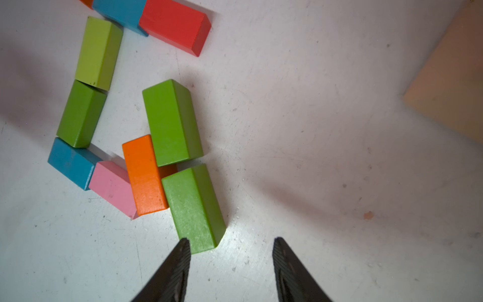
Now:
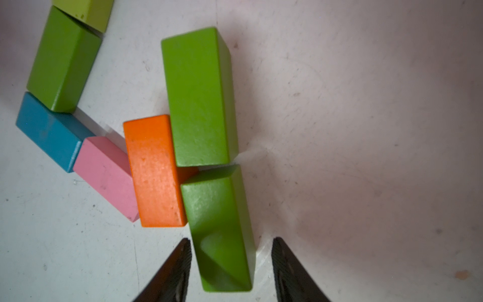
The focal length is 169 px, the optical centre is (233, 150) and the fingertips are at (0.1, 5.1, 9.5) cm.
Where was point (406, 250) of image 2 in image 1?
[327, 204]
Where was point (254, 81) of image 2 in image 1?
[207, 106]
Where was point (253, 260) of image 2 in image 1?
[221, 231]
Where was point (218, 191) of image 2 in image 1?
[185, 178]
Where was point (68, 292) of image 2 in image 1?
[84, 299]
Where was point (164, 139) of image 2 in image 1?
[148, 150]
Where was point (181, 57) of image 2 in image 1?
[155, 99]
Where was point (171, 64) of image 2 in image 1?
[149, 103]
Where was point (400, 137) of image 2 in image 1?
[303, 126]
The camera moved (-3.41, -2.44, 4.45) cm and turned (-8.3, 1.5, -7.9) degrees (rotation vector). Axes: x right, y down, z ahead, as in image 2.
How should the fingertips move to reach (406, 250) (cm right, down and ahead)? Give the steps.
In image 1: (327, 204)
Lens distortion: small
With the camera's turn undone = (327, 204) rotated by (8.3, -1.5, 7.9) degrees = (312, 189)
Shift in x = 312 − 406 = -94 px
Pixels from centre = 312 − 233 = 79 px
Depth = (focal length × move right − pixels from centre × move ahead) / shift = (169 × (-3.41) − 79 × 4.45) / (-94) = (-576.29 − 351.55) / (-94) = -927.84 / (-94) = 9.9 cm
Right of the camera ≈ 10.2 cm
Down from the camera ≈ 5.4 cm
From the fingertips = (right, down, depth) − fingertips = (10.2, 5.4, 9.9) − (0.1, 5.1, 9.5) = (10.1, 0.3, 0.4) cm
Is that point where the fingertips would close? no
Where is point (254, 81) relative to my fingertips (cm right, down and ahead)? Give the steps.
In image 1: (207, 106)
Lens distortion: small
With the camera's turn undone = (207, 106) rotated by (8.3, -1.5, 7.9) degrees = (209, 75)
Shift in x = 209 − 254 = -45 px
Pixels from centre = 209 − 233 = -24 px
Depth = (focal length × move right − pixels from centre × move ahead) / shift = (169 × (-3.41) − (-24) × 4.45) / (-45) = (-576.29 − (-106.8)) / (-45) = -469.49 / (-45) = 10.4 cm
Right of the camera ≈ 1.3 cm
Down from the camera ≈ -4.0 cm
From the fingertips = (right, down, depth) − fingertips = (1.3, -4.0, 10.4) − (0.1, 5.1, 9.5) = (1.2, -9.1, 0.9) cm
Is that point where the fingertips would close? no
